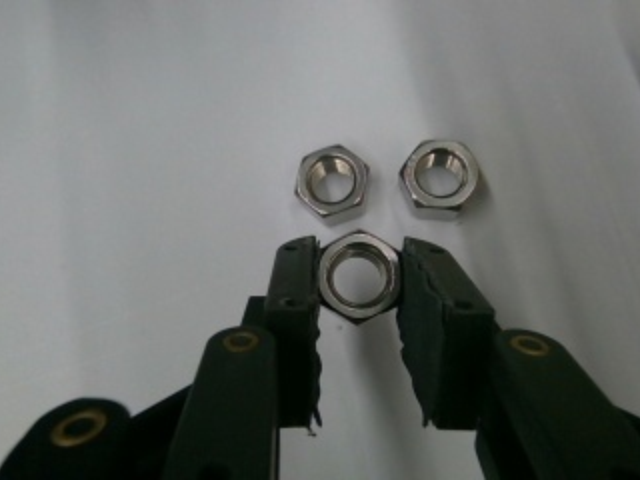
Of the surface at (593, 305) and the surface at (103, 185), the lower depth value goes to the surface at (593, 305).
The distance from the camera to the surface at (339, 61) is 15.0 centimeters.
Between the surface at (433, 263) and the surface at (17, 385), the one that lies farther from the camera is the surface at (17, 385).
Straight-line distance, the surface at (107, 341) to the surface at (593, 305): 14.8 centimeters.
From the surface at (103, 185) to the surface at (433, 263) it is 12.1 centimeters.
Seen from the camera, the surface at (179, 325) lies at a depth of 13.8 centimeters.
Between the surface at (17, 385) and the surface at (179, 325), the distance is 5.9 centimeters.
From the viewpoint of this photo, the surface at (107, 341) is 14.1 centimeters away.
